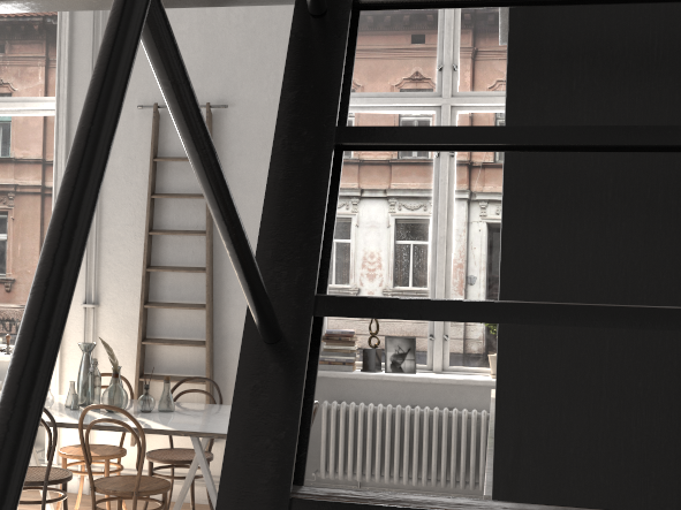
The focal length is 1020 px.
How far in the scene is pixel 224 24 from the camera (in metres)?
7.11

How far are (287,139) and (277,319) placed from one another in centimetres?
27

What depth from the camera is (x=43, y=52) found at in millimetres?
7859

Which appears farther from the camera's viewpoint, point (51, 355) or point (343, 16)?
point (343, 16)

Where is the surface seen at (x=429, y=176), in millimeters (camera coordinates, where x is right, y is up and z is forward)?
(628, 557, 7378)

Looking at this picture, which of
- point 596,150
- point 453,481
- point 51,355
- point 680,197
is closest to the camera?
point 51,355

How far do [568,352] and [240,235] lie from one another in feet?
2.68

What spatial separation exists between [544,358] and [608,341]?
101 mm

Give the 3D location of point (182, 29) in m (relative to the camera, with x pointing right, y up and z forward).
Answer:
(-1.11, 1.58, 7.15)

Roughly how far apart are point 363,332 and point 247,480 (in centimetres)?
635

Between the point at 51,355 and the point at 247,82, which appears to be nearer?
the point at 51,355

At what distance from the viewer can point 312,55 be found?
137cm

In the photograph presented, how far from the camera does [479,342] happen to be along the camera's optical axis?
7295 mm

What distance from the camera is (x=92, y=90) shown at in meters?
0.65

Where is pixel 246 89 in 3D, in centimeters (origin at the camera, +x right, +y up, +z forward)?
(-66, 115, 707)

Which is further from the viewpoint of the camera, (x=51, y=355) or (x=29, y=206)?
(x=29, y=206)

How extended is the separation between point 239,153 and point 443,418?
7.49ft

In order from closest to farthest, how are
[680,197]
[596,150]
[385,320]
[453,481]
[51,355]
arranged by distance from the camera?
[51,355] → [596,150] → [680,197] → [453,481] → [385,320]

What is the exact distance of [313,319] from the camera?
1.26m

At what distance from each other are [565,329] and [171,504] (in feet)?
19.0

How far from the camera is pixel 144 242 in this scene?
705 cm

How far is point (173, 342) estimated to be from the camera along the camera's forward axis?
23.0ft

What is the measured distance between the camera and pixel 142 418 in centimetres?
573
